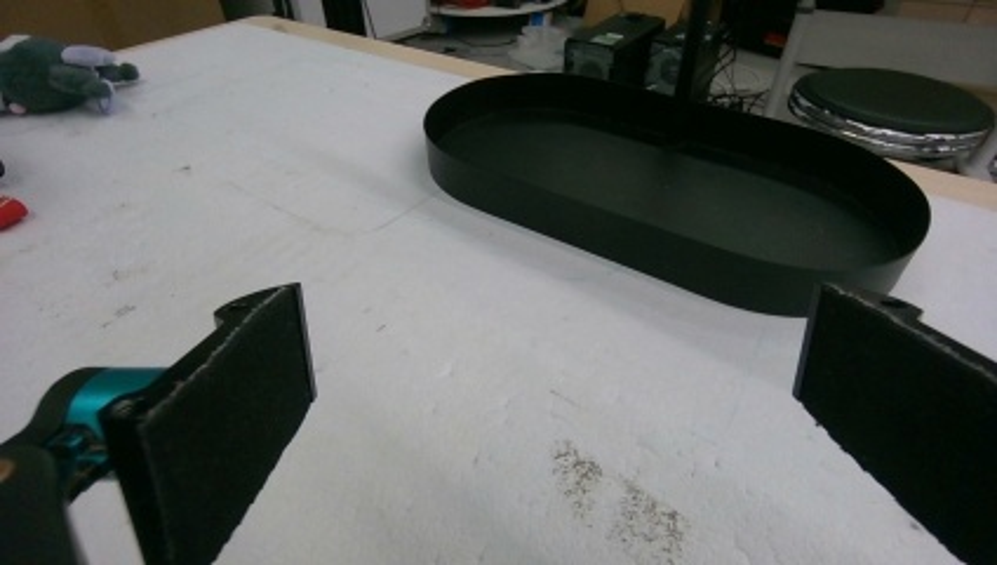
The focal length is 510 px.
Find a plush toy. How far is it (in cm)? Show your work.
Location: (57, 76)
Edge pixels: (69, 48), (69, 107)
Apparent size = 107 - 48 = 59 px
Physical size ≈ 4.7 cm
Distance = focal length · physical size / apparent size = 510 · 4.7 / 59 = 40.6 cm
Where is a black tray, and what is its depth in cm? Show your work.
Location: (720, 198)
Edge pixels: (427, 131), (910, 252)
Apparent size = √((910 - 427)² + (252 - 131)²) = 498 px
Physical size ≈ 29.1 cm
Distance = focal length · physical size / apparent size = 510 · 29.1 / 498 = 29.8 cm
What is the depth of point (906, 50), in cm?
142.2
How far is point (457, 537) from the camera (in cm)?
16.4
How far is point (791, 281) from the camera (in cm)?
22.5
